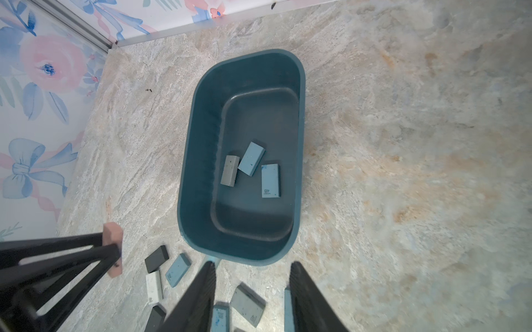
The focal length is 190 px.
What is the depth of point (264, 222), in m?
0.27
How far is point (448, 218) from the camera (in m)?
0.19
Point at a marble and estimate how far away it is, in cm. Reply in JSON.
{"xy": [412, 247], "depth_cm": 20.1}
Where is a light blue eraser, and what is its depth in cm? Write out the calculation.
Position in the image: (270, 170)
Edges: (269, 164), (270, 197)
Apparent size = sqrt((270 - 269)**2 + (197 - 164)**2) = 33 px
Actual size ~ 4.4 cm
Distance = focal length * actual size / apparent size = 190 * 4.4 / 33 = 25.3 cm
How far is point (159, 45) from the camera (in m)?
0.45
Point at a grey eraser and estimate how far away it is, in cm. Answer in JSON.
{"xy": [231, 159], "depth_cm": 29.0}
